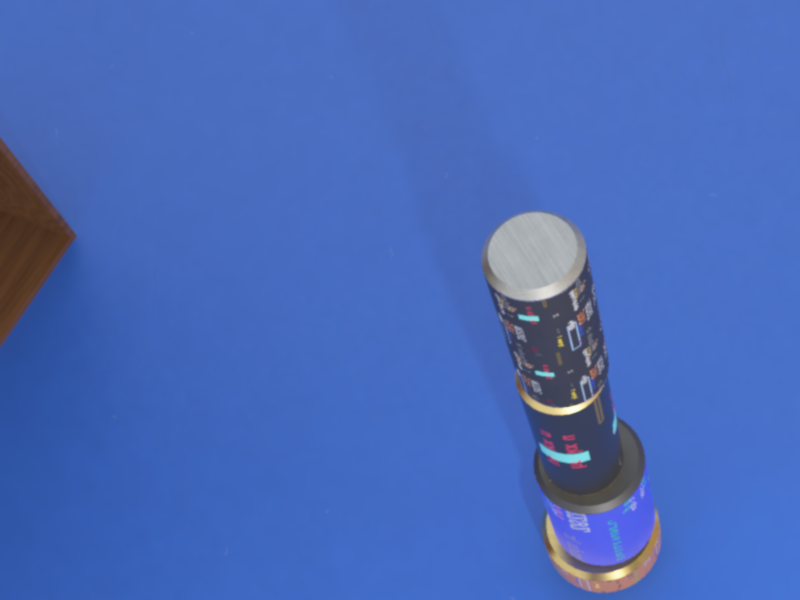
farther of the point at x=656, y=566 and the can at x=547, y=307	The point at x=656, y=566
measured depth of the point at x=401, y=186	125.5 centimeters
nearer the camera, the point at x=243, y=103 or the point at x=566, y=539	The point at x=566, y=539
